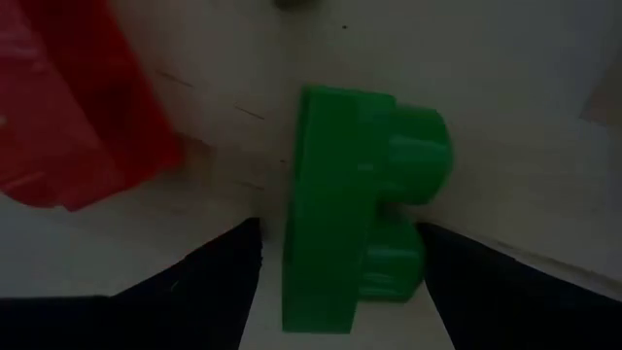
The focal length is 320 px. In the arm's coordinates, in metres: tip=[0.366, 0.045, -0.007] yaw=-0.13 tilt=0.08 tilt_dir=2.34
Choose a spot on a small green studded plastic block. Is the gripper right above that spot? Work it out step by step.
Small green studded plastic block: pixel (360, 203)
Going straight down, the gripper lands at: (344, 231)
Gap right in the picture ≈ 0.002 m
Gap up in the picture ≈ 0.020 m
Picture right, in the arm's axes = (cos(yaw), sin(yaw)) = (cos(-0.13), sin(-0.13)) = (0.992, -0.130)
Picture up, in the arm's axes = (-sin(yaw), cos(yaw)) = (0.130, 0.992)
Move = gap right × picture right + gap up × picture up = 0.002 × (0.992, -0.130) + 0.020 × (0.130, 0.992) = (0.005, 0.020) m
Goal = tip + move = (0.366, 0.045) + (0.005, 0.020) = (0.371, 0.065) m
Length of the move = √(0.005² + 0.020²) = 0.021 m
Lined up (within 0.02 m)? 0.021 ≥ 0.02, so no
